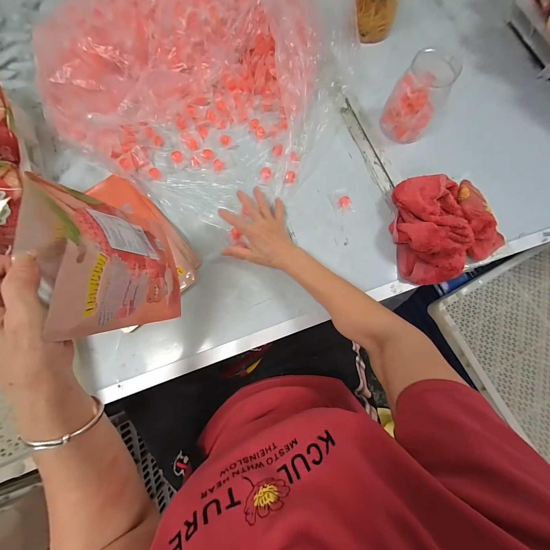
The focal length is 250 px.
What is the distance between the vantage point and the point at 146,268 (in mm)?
302

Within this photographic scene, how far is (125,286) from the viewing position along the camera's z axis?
0.27 metres

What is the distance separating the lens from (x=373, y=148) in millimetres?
537

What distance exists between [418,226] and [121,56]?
2.065 feet

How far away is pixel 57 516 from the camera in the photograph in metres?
0.23

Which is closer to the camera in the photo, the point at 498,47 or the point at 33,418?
the point at 33,418

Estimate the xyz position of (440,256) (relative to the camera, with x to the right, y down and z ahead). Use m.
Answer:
(0.292, -0.032, 0.442)

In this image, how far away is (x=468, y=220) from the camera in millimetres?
435

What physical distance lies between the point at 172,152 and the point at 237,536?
1.923ft

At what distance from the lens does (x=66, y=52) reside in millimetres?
466

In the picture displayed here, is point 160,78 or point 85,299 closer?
point 85,299

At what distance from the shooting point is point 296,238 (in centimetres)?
49.0

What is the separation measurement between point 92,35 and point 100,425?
0.66m

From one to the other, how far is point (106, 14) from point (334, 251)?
0.63 metres

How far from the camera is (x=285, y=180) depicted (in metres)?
0.51

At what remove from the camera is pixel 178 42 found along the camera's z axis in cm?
50.1

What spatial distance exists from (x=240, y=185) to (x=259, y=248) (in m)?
0.16

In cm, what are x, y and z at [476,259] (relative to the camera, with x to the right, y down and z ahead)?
(36.8, -2.8, 45.8)

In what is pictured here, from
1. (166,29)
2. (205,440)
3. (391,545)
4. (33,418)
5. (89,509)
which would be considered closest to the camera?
(391,545)

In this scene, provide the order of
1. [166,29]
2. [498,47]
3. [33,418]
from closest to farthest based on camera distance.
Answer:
1. [33,418]
2. [166,29]
3. [498,47]

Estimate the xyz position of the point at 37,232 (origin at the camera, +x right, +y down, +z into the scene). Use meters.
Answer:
(-0.209, -0.037, 0.220)

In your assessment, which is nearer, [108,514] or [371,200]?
[108,514]

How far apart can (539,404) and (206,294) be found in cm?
83.4
